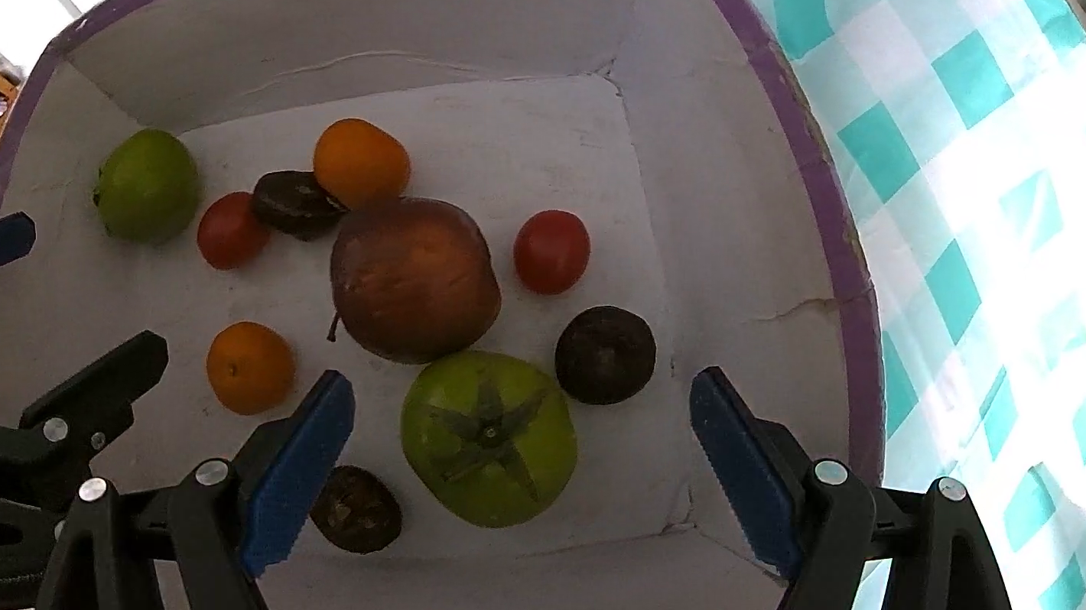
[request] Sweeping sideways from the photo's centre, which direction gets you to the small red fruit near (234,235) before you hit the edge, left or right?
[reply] left
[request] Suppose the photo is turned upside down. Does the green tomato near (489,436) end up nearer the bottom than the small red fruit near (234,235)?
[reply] no
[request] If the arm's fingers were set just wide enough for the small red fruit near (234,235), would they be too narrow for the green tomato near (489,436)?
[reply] yes
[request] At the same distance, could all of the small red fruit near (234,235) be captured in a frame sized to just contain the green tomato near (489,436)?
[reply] yes
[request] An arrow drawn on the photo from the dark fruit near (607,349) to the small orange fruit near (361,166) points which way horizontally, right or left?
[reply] left
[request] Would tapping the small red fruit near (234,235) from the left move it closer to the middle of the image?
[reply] yes
